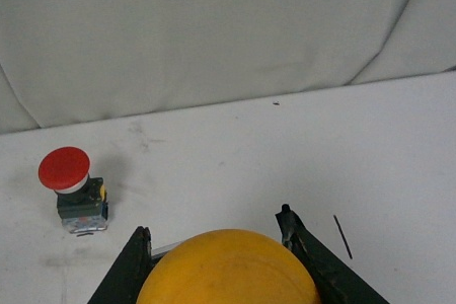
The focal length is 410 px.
How wide is the red-capped button near (63, 169), so I know how far to open the claw in millimeters?
Answer:
About 37mm.
How far away does the red-capped button near (63, 169) sit from the point where this was shot in millimeters?
Answer:
About 294mm.
